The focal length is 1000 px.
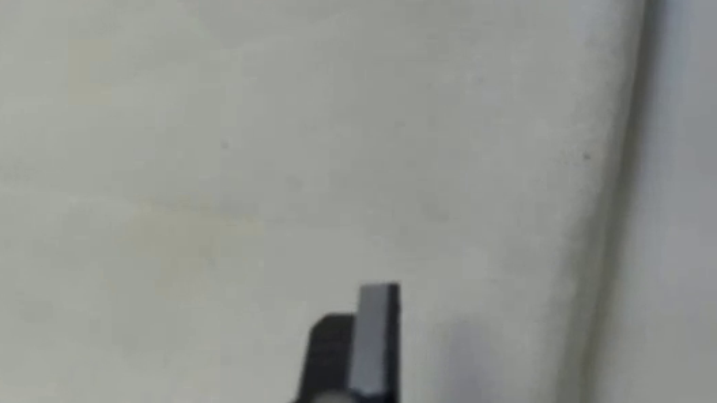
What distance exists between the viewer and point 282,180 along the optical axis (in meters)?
0.205

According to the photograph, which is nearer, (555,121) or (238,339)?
(555,121)

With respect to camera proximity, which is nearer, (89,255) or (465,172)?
(465,172)

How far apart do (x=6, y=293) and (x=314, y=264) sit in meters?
0.087

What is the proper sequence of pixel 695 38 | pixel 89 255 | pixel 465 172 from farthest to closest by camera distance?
pixel 89 255
pixel 465 172
pixel 695 38

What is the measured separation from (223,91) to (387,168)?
40 millimetres

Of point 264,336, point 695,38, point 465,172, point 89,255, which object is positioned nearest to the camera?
point 695,38

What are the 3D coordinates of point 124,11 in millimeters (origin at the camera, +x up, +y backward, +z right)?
(41, -220, -50)

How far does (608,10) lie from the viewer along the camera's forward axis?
0.562ft

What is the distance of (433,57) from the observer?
0.187m

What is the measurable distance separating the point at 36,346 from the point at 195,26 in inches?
3.48

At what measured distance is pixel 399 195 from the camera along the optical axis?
0.632 ft

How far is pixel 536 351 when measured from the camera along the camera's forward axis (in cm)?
18.2

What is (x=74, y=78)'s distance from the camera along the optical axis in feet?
0.748

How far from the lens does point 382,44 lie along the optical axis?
0.192 m

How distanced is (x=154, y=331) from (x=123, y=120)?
0.047m

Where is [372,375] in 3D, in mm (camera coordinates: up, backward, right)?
(-23, -133, 2)

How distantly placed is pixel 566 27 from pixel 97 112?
108mm

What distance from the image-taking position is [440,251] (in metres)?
0.190

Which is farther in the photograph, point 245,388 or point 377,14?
point 245,388

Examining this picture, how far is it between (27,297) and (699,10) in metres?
0.165

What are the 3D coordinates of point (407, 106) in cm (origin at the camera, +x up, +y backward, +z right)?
(1.8, -19.1, 0.9)

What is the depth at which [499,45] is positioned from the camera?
18.1 centimetres
